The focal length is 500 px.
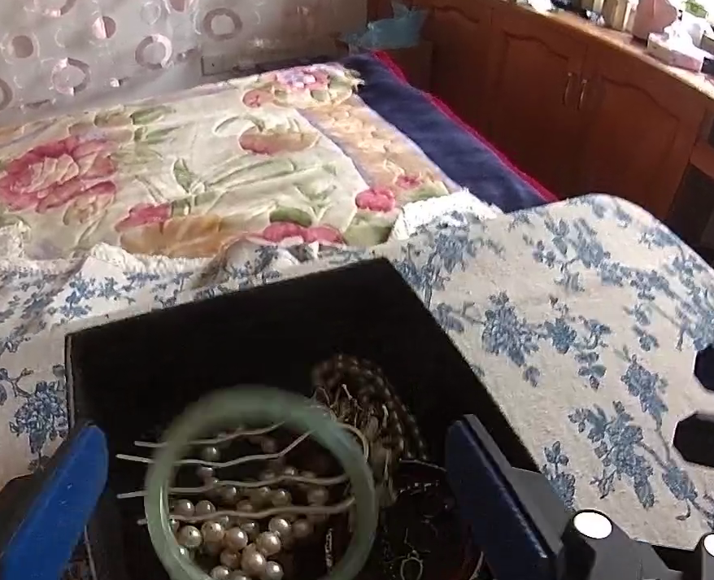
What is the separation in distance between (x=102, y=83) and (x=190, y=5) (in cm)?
46.2

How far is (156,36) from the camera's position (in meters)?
1.633

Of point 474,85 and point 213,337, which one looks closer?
point 213,337

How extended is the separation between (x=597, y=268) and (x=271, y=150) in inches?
30.81

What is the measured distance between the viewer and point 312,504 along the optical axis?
0.160 m

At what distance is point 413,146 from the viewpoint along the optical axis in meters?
1.028

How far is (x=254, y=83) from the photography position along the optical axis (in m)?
1.201

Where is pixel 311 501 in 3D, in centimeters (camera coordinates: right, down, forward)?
(-1.4, 7.3, 16.1)

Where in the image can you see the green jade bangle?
(263,503)

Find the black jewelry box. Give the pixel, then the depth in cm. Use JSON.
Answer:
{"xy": [254, 333], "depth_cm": 18.9}

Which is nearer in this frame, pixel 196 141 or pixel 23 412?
pixel 23 412

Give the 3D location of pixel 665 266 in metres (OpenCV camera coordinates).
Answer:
(0.230, -0.017, 0.319)

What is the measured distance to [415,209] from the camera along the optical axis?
79.8 centimetres

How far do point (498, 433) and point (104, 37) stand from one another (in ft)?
6.401

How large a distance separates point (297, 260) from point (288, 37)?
1.579 metres

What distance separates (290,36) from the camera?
6.037 feet

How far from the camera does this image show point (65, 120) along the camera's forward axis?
3.343 ft

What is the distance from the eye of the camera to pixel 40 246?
69.5cm

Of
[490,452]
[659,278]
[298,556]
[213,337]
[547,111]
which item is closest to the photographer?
[490,452]
